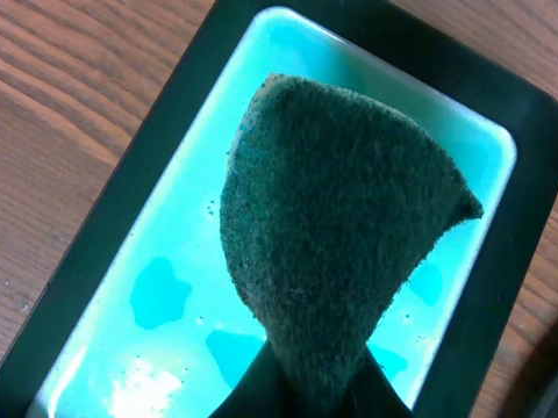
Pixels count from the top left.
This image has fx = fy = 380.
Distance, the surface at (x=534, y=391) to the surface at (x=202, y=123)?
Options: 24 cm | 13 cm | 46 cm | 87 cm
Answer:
24 cm
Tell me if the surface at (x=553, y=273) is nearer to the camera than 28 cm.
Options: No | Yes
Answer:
Yes
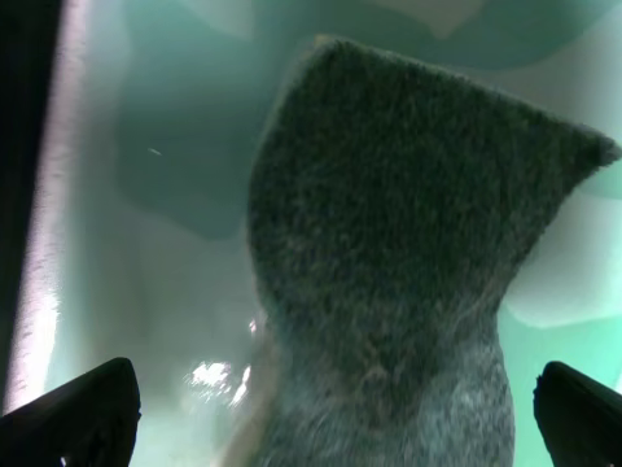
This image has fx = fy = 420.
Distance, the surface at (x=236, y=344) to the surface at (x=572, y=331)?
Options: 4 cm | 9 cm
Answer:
9 cm
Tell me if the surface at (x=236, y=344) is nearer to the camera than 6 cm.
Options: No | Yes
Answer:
No
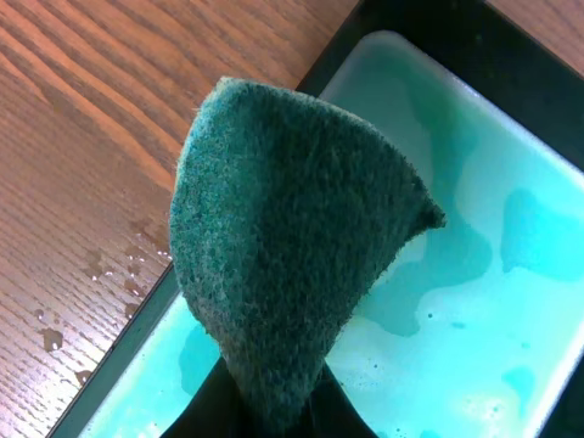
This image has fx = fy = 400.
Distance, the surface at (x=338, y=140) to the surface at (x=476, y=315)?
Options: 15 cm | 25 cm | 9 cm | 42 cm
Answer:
15 cm
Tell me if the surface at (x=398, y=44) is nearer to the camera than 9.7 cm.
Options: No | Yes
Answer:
No
